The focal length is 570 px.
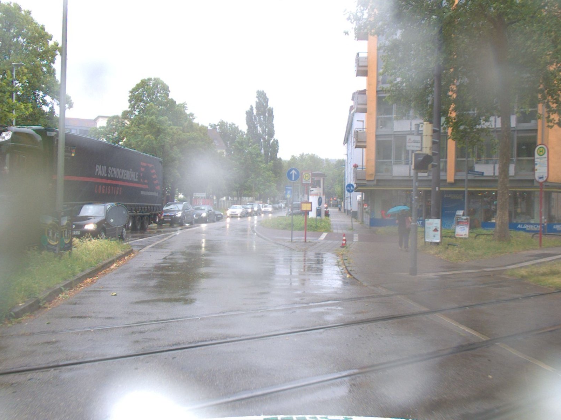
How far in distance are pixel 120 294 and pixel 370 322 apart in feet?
14.3

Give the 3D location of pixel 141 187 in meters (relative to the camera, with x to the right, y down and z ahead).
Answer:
(-7.50, -1.17, 30.47)

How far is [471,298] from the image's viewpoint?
1027 centimetres

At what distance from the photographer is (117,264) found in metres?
13.8

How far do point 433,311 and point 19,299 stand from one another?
6085 mm

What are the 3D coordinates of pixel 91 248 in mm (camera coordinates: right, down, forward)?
(-4932, 964, 14773)

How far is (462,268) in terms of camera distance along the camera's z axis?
15282 millimetres

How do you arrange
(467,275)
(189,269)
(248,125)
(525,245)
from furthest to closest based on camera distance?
(189,269), (248,125), (525,245), (467,275)

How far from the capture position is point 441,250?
2020cm

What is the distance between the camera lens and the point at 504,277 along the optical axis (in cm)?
1348

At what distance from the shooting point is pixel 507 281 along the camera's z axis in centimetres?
1261

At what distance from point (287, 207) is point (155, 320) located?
57.5 feet

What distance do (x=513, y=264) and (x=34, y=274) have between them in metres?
13.0

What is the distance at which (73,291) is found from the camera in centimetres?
975

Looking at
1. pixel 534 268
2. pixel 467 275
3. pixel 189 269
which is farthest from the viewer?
pixel 189 269

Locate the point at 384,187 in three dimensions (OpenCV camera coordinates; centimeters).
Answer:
(675, -141, 3682)

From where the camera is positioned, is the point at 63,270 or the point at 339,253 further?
the point at 339,253

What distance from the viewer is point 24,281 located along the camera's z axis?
28.2 ft

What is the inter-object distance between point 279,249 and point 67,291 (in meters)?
16.0

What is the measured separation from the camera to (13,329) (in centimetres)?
712

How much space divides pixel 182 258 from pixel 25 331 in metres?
59.1

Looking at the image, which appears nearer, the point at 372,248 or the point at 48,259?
the point at 48,259

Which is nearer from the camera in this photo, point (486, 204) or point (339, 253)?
point (339, 253)
